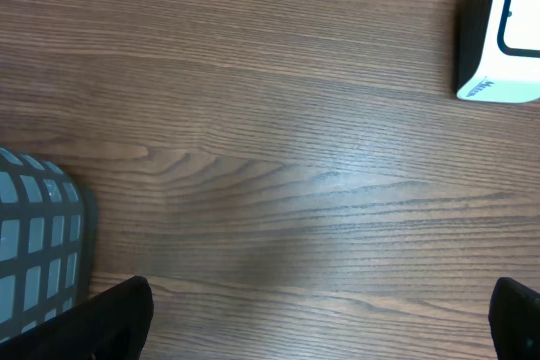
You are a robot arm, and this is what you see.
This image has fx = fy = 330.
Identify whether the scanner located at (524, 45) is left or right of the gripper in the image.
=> Right
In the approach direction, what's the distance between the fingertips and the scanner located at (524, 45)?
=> 23.2 cm
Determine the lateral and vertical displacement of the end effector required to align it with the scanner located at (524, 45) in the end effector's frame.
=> Right by 18.2 cm, up by 5.5 cm
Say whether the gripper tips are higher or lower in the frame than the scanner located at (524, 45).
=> Lower
